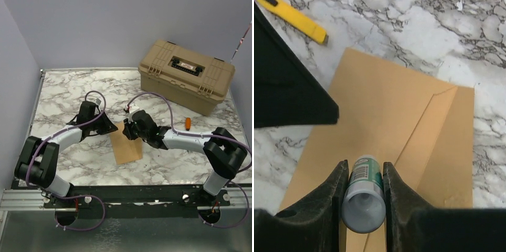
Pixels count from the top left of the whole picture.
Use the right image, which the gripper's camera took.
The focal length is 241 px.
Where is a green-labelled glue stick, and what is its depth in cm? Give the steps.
Pixel: (363, 199)
Edges: (345, 194), (383, 194)
Size in the image = 383 − 345 = 38 px
Real size ≈ 1.7 cm
Distance from the camera = focal length × real size / size in the image = 241 × 1.7 / 38 = 10.8 cm
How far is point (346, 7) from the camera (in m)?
0.237
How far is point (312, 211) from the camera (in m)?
0.077
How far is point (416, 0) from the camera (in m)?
0.226
